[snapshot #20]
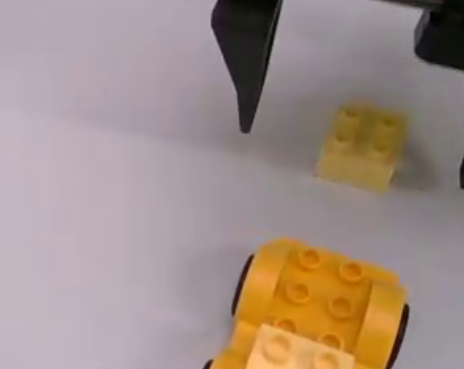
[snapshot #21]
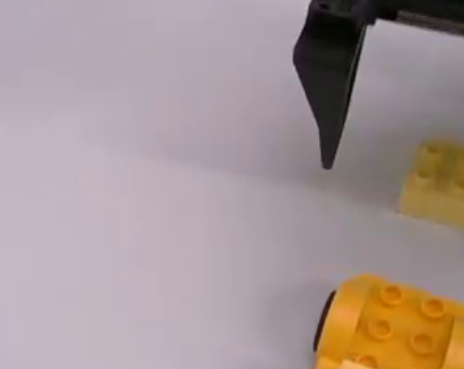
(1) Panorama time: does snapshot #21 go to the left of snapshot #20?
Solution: yes
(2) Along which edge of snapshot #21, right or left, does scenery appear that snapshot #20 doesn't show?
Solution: left
